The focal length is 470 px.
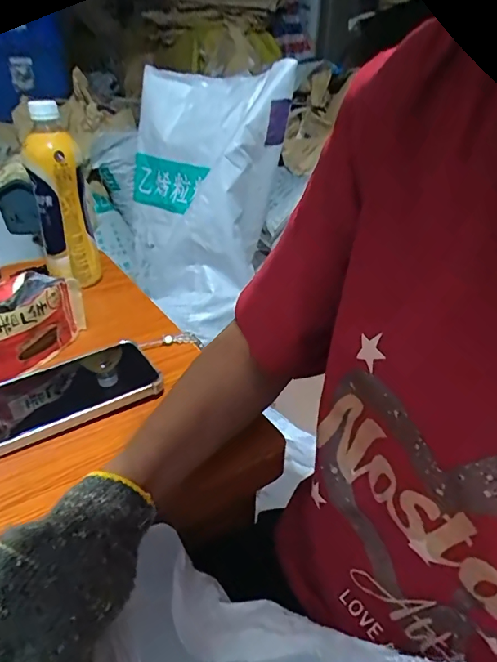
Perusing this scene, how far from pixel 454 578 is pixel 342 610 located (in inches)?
3.94

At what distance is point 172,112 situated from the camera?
1038mm

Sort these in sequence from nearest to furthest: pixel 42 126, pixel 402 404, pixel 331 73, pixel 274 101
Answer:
pixel 402 404
pixel 42 126
pixel 274 101
pixel 331 73

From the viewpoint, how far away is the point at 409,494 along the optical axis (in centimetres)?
22.7

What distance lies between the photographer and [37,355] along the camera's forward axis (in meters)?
0.452

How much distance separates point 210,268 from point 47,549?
33.98 inches

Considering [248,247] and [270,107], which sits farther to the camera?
[248,247]

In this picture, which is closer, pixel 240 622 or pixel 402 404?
pixel 402 404

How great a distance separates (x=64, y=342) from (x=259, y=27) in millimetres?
2607

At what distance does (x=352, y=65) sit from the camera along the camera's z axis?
88.56 inches

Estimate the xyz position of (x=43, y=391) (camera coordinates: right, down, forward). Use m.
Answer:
(-0.203, 0.060, 0.463)

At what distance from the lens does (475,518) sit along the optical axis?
0.637ft

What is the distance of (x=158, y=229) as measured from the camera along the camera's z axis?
1099 mm

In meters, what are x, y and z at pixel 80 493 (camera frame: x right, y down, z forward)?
(-0.088, 0.085, 0.244)

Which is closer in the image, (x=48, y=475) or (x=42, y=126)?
(x=48, y=475)

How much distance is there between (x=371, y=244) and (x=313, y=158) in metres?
2.078

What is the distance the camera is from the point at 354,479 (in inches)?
10.63

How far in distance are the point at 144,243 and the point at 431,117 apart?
40.69 inches

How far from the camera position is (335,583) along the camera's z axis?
1.011 feet

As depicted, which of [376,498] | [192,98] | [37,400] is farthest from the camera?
[192,98]

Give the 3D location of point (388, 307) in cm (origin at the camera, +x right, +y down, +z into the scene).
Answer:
(6.6, -1.1, 22.0)

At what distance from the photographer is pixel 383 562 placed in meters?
0.278

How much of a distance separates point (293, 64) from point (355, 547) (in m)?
0.823
